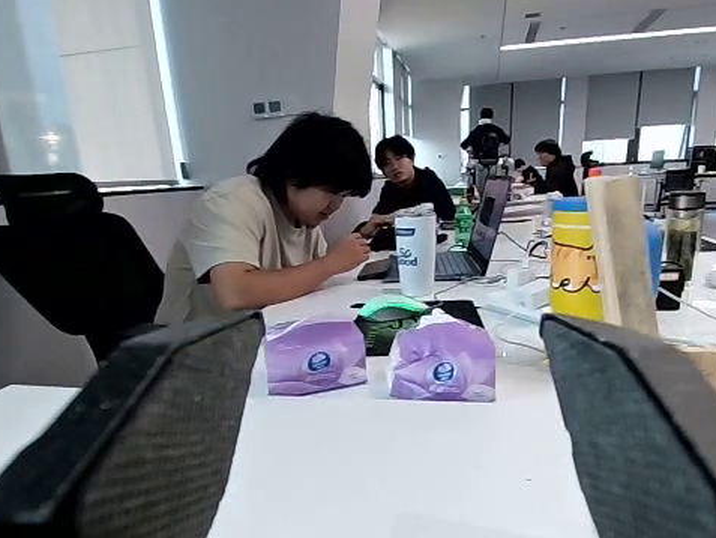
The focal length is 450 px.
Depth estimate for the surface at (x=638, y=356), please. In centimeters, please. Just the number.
6.3
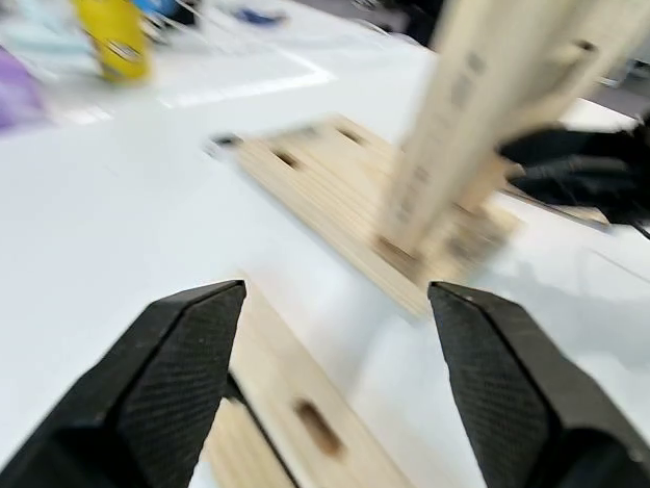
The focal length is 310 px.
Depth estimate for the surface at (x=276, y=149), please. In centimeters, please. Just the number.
32.9
